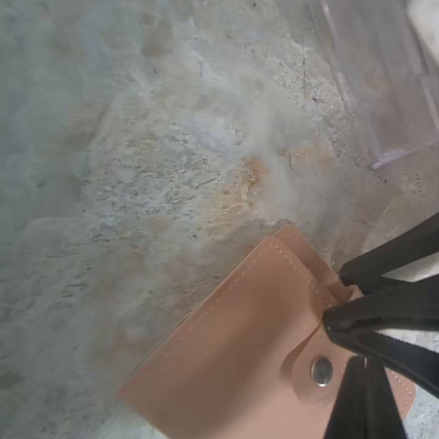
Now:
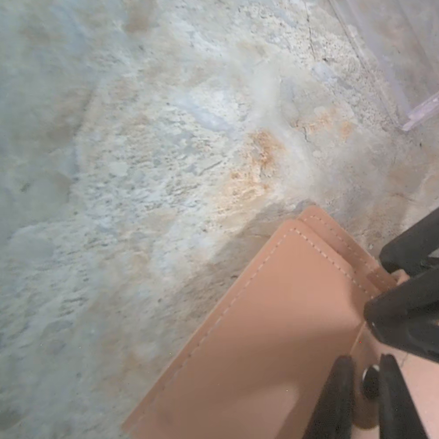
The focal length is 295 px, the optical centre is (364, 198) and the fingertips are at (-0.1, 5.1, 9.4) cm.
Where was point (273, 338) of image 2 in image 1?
[243, 330]
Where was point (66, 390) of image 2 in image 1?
[63, 359]
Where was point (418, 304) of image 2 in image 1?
[365, 317]
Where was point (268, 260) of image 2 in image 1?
[250, 268]
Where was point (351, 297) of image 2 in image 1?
[313, 303]
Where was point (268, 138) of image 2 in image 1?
[258, 162]
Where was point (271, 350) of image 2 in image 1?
[240, 339]
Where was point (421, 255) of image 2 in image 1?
[374, 275]
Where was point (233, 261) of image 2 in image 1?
[216, 264]
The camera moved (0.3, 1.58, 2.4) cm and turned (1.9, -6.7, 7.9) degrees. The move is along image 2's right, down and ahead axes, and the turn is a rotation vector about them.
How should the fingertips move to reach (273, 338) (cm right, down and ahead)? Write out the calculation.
Match in image 1: (243, 330)
Lens distortion: small
With the camera's turn undone = (243, 330) rotated by (-1.9, 6.7, -7.9) degrees = (299, 350)
Parallax in x = 299 - 273 = 26 px
Pixels from centre = 299 - 364 = -65 px
Depth = (focal length · move right - pixels from centre · move ahead) / parallax = (295 · 0.3 - (-65) · 2.4) / 26 = (88.5 - (-156)) / 26 = 244.5 / 26 = 9.4 cm
Right of the camera ≈ -2.9 cm
Down from the camera ≈ 4.1 cm
Offset = (right, down, depth) - fingertips = (-2.9, 4.1, 9.4) - (-0.1, 5.1, 9.4) = (-2.8, -1.0, 0.0) cm
Between the fingers? maybe
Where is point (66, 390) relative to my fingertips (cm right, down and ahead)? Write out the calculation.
Match in image 1: (63, 359)
Lens distortion: small
With the camera's turn undone = (63, 359) rotated by (-1.9, 6.7, -7.9) degrees = (144, 390)
Parallax in x = 144 - 66 = 78 px
Pixels from centre = 144 - 364 = -220 px
Depth = (focal length · move right - pixels from centre · move ahead) / parallax = (295 · 0.3 - (-220) · 2.4) / 78 = (88.5 - (-528)) / 78 = 616.5 / 78 = 7.9 cm
Right of the camera ≈ -8.0 cm
Down from the camera ≈ 4.8 cm
Offset = (right, down, depth) - fingertips = (-8.0, 4.8, 7.9) - (-0.1, 5.1, 9.4) = (-7.9, -0.3, -1.5) cm
Between the fingers? no
